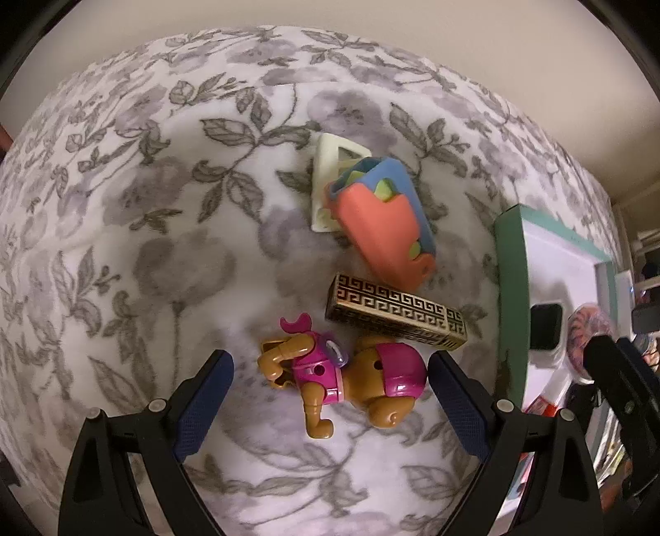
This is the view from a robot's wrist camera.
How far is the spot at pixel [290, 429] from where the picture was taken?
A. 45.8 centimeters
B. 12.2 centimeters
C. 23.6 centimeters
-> B
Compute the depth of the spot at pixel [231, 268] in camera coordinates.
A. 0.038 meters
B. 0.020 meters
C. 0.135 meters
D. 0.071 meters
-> C
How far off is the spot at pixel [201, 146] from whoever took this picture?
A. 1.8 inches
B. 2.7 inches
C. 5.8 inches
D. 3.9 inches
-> C
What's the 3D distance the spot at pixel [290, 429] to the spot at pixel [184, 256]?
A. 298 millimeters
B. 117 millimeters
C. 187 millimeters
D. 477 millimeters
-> B
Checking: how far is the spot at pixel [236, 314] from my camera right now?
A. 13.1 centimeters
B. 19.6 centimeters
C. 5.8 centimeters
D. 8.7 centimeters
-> A
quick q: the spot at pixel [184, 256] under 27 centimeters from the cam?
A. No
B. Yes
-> B
